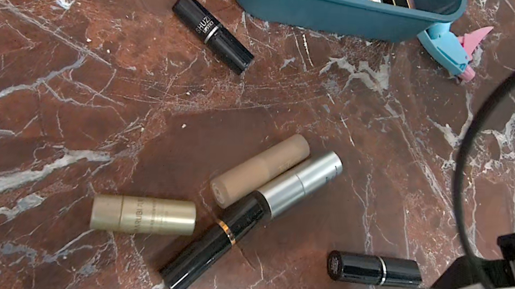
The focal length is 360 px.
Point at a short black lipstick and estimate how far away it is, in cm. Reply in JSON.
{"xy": [374, 268], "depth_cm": 27.2}
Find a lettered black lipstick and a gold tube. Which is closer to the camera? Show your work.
Lettered black lipstick: pixel (212, 34), depth ≈ 29.2 cm
Gold tube: pixel (141, 214), depth ≈ 22.4 cm
Depths: 22.4 < 29.2
Closer: gold tube
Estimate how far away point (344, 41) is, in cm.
36.9
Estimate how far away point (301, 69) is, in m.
0.34
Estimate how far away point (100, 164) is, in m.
0.24
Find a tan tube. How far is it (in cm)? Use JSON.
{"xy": [259, 170], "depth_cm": 26.6}
